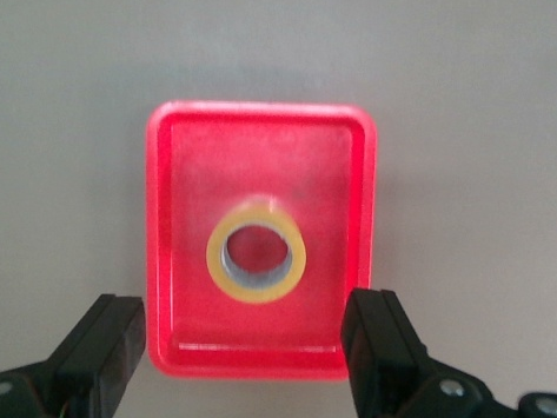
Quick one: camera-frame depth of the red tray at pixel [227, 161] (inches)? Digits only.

21.8

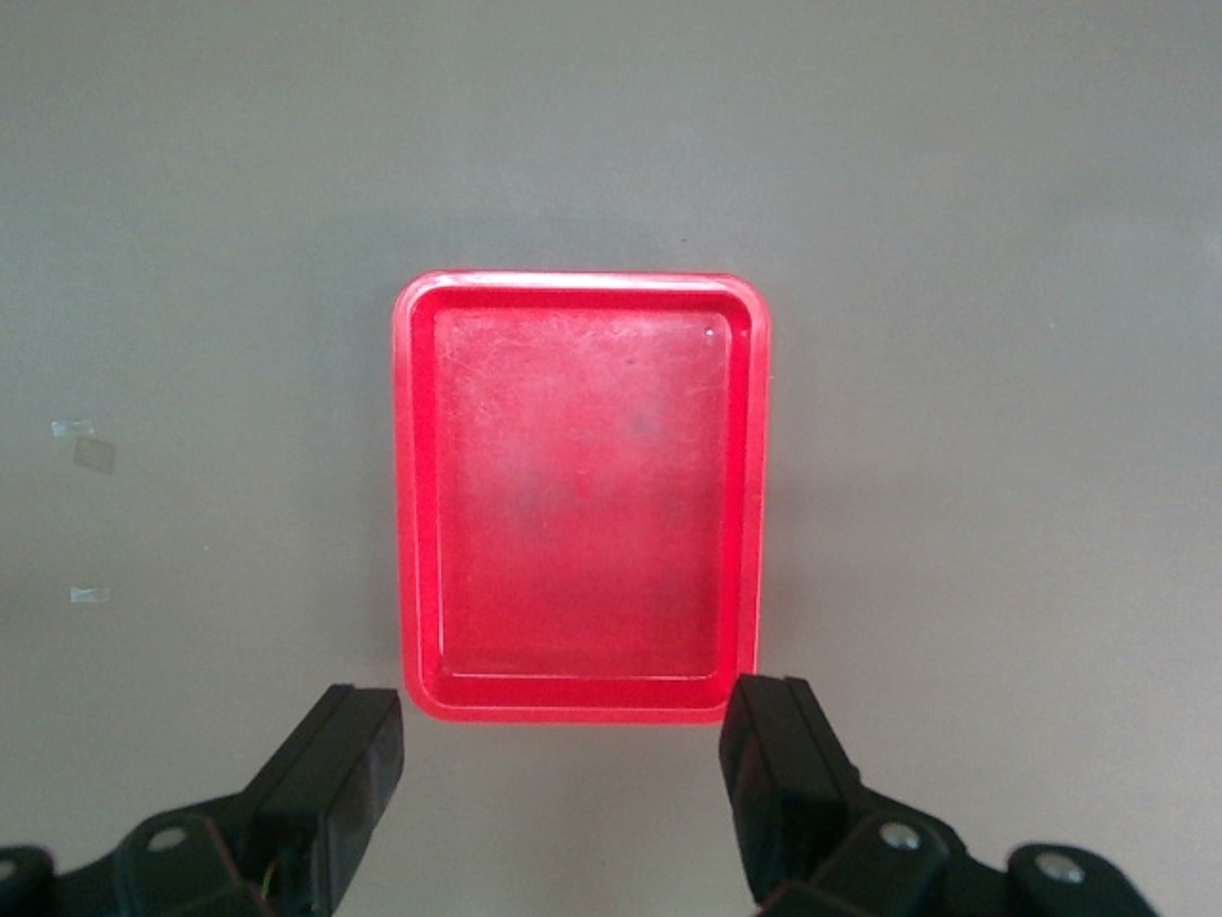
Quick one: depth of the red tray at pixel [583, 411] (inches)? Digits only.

21.7

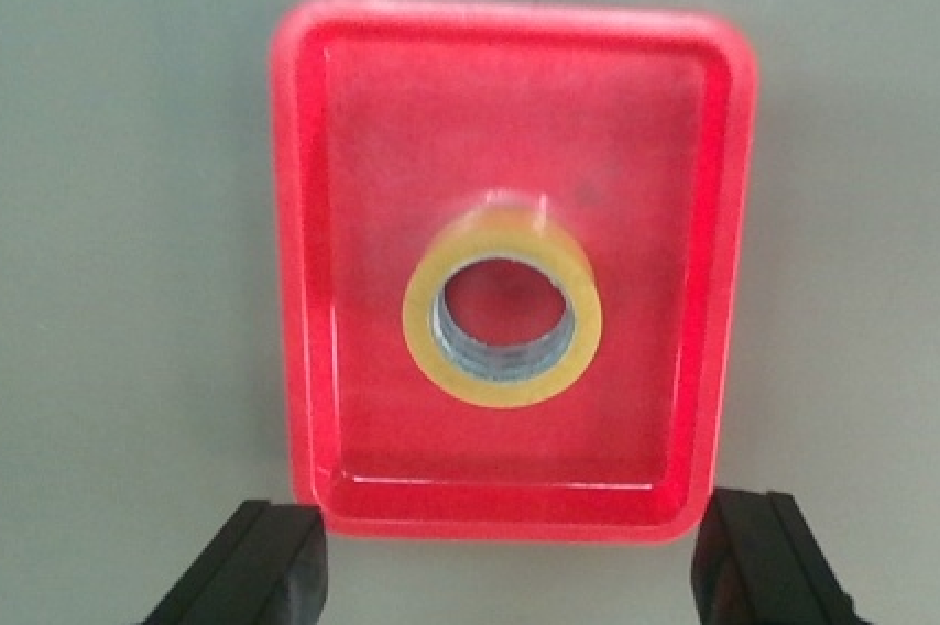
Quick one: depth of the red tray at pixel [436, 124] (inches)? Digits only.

19.6

